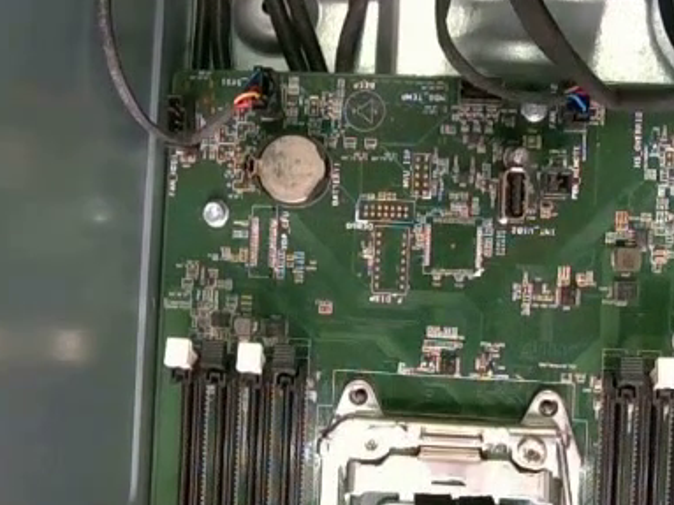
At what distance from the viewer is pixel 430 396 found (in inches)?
8.13

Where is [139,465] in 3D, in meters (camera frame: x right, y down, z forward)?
(-0.059, 0.064, 0.217)

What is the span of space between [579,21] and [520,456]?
135mm

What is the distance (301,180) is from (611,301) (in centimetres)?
9.7

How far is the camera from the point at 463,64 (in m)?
0.205

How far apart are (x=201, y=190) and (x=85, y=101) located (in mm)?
49

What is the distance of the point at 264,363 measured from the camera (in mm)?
204

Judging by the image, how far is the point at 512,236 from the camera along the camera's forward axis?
0.202m

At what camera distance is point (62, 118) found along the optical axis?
0.546 feet

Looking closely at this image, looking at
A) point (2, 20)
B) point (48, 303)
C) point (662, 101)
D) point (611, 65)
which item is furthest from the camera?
point (611, 65)

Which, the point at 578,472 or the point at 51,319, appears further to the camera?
the point at 578,472

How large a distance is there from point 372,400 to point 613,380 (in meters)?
0.070

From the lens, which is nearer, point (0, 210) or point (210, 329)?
point (0, 210)

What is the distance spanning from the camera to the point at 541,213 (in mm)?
201

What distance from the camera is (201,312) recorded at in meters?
0.217

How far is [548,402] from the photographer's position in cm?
20.2

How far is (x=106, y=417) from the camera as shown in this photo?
19.6 cm

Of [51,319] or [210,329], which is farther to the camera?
[210,329]

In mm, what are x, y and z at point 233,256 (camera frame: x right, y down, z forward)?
(-31, 1, 215)

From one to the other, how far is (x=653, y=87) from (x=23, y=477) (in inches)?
7.45

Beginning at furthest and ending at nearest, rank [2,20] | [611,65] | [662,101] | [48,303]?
1. [611,65]
2. [662,101]
3. [48,303]
4. [2,20]

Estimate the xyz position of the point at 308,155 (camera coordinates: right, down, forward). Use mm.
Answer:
(-8, -28, 205)

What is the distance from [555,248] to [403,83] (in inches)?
2.63
